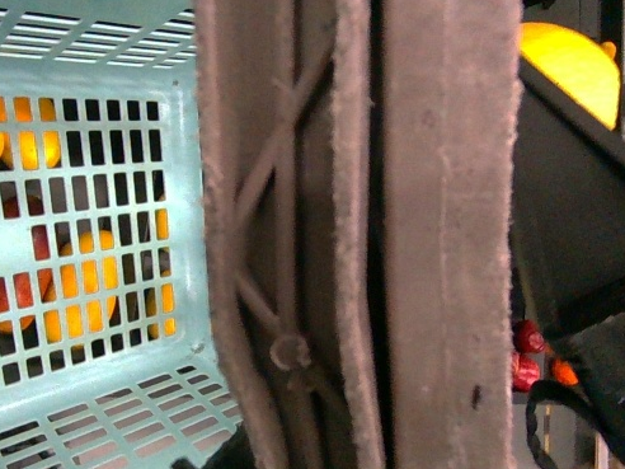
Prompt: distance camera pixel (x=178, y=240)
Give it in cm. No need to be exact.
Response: 36 centimeters or so.

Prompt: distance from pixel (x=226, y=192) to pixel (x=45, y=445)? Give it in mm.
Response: That's roughly 273 millimeters.

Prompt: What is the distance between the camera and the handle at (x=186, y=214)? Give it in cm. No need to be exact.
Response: Estimated at 36 centimeters.

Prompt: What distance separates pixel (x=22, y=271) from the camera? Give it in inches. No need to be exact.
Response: About 11 inches.

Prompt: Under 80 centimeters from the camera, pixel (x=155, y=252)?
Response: Yes

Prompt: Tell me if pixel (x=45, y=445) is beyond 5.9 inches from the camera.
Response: Yes

